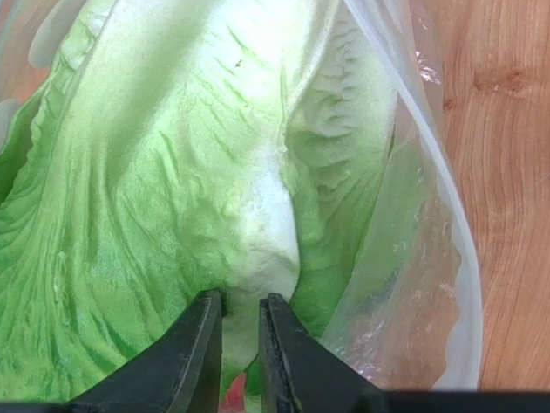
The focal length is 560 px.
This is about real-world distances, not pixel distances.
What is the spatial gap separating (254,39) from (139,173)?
0.144 feet

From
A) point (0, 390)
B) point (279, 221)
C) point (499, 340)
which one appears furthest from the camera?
point (499, 340)

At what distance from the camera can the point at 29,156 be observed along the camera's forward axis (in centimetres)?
16.0

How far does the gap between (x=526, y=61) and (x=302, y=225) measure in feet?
0.727

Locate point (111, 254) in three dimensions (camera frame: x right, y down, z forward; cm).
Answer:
(-4.3, 1.3, 14.4)

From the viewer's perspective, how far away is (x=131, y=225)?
143 mm

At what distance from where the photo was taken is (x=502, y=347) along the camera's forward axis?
30.2 cm

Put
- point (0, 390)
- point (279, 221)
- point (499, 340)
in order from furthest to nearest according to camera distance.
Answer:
point (499, 340)
point (0, 390)
point (279, 221)

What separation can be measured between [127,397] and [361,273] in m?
0.092

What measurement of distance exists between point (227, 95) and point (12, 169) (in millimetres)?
72

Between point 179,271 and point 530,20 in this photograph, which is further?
point 530,20

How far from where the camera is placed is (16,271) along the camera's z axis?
15.6 centimetres

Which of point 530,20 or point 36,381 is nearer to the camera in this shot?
point 36,381

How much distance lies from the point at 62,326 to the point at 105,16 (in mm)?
84

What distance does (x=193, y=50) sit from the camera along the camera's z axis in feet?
0.469

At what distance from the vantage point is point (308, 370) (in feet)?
0.300

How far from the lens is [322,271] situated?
0.148 m

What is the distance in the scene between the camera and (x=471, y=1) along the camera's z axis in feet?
1.009

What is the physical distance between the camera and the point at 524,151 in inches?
11.99

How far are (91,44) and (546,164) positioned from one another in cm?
24.5

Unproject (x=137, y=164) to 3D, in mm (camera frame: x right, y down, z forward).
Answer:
(-35, -11, 143)

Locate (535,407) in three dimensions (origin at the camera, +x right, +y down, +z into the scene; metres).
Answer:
(0.016, 0.012, 0.034)

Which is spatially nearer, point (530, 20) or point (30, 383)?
point (30, 383)
